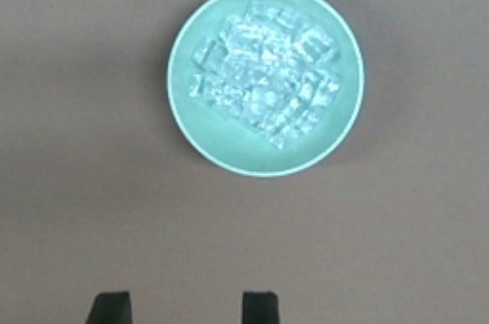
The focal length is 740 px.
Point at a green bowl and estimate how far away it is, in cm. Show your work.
Position in the image: (232, 145)
Opposite edges: (169, 80), (363, 80)
Size in pixels = 363 − 169 = 194 px
Physical size ≈ 13.7 cm
Distance from the camera = focal length × physical size / size in pixels = 740 × 13.7 / 194 = 52.3 cm
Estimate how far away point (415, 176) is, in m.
0.568
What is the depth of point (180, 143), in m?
0.566
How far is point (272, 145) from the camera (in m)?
0.541
